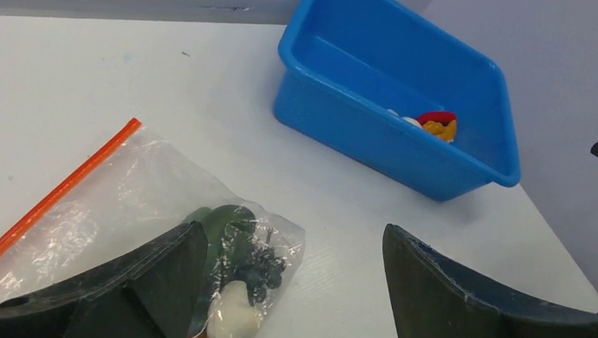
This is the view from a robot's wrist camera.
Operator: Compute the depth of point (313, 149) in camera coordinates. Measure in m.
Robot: Point (313, 149) sits about 0.586 m away.
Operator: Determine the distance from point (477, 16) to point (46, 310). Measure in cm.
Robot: Close to 95.1 cm.
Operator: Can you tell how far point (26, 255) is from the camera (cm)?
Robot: I'd estimate 36.0 cm.
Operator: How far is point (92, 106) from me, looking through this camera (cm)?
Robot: 47.5 cm from the camera.
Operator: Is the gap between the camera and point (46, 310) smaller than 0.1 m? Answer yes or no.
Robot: yes
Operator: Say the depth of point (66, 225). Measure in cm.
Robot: That's 38.9 cm.
